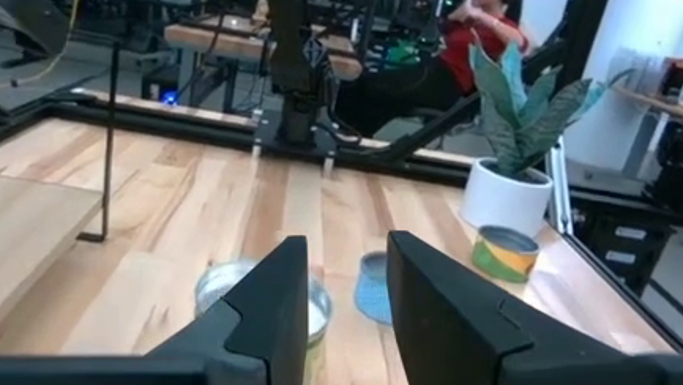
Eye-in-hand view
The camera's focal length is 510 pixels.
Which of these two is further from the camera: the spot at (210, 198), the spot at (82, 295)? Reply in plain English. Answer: The spot at (210, 198) is deeper.
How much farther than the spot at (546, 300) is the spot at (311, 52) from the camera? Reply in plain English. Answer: My estimate is 166 mm.
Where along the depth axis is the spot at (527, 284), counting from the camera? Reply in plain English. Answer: About 543 mm from the camera.
